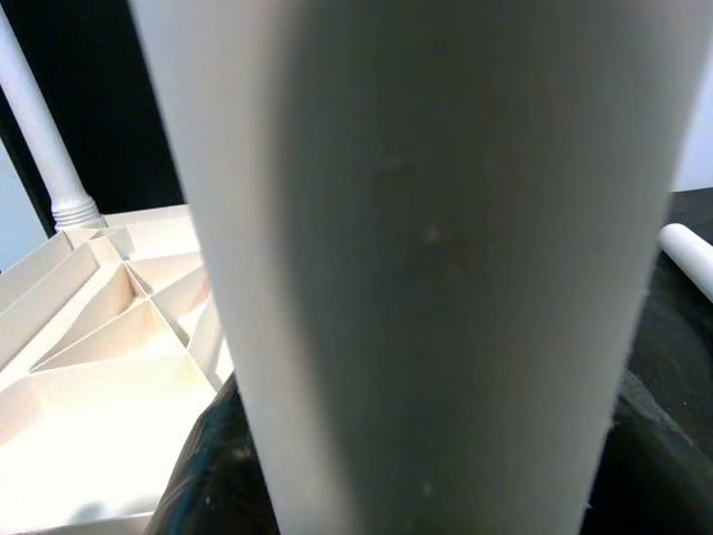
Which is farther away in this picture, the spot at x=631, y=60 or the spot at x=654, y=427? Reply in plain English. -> Farther: the spot at x=654, y=427
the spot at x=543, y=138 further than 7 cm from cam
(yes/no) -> no
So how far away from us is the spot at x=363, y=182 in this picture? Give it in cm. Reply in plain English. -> That's 4.1 cm.
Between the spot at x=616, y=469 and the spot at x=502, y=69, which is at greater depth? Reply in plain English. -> The spot at x=616, y=469 is deeper.
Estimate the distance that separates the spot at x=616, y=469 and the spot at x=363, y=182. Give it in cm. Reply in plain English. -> 5.7 cm
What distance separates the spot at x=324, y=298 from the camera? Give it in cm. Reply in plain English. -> Roughly 4.6 cm.
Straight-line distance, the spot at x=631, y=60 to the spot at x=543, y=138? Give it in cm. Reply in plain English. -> Roughly 1.1 cm.
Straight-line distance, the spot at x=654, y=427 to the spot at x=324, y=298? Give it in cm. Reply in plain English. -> Around 5.1 cm.
